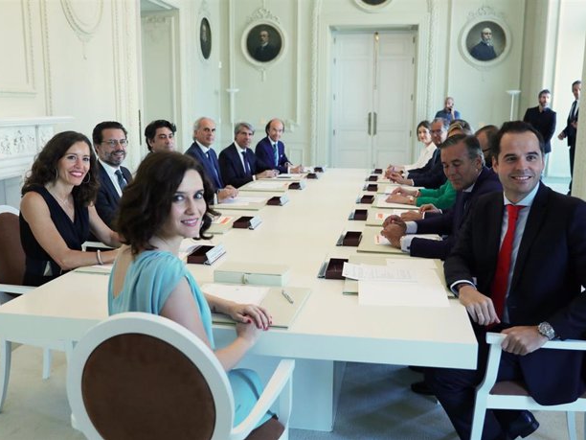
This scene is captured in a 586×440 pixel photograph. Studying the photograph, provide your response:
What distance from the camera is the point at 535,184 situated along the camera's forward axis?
201 cm

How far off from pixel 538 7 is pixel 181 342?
942 centimetres

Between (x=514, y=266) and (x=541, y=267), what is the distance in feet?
0.33

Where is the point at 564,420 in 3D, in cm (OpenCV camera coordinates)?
(111, 82, 241)

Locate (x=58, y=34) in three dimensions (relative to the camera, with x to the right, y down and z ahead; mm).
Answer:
(-2211, -1755, 5639)

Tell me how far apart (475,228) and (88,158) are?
1.70 meters

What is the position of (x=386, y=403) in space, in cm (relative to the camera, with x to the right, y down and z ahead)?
(41, 80, 258)

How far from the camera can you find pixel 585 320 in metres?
1.77

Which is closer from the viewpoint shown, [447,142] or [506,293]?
[506,293]

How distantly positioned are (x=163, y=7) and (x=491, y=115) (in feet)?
17.3

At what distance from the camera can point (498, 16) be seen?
9.14 m

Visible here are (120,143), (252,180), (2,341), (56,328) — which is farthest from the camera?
(252,180)

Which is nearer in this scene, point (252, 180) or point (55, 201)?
point (55, 201)

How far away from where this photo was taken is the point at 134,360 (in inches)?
45.2

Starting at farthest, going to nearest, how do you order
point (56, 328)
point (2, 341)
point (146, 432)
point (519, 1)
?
point (519, 1) > point (2, 341) > point (56, 328) > point (146, 432)

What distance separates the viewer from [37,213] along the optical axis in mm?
2490

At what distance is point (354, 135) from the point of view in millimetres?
10163

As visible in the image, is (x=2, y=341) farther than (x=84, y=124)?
No

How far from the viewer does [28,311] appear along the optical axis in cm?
177

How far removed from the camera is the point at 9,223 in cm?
264

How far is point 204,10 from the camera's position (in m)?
9.11

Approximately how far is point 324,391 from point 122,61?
553 cm

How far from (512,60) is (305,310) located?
8.65 m
